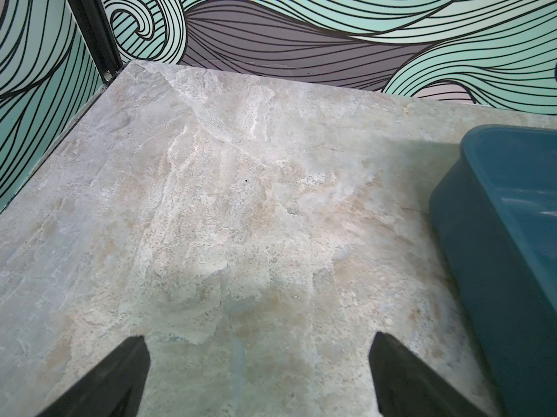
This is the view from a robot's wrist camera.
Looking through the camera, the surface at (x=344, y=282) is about 19 centimetres away.
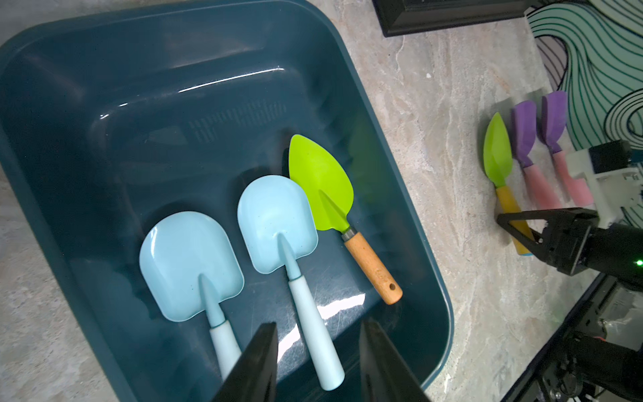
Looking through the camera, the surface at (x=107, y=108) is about 20 centimetres away.
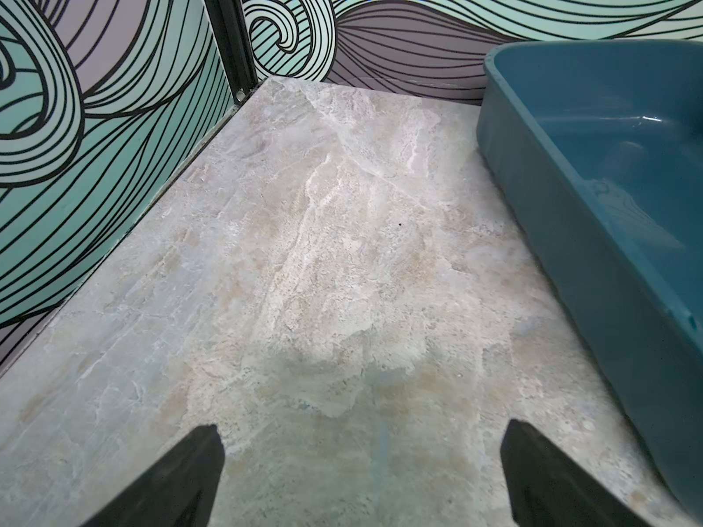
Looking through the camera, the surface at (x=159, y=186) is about 34 centimetres away.
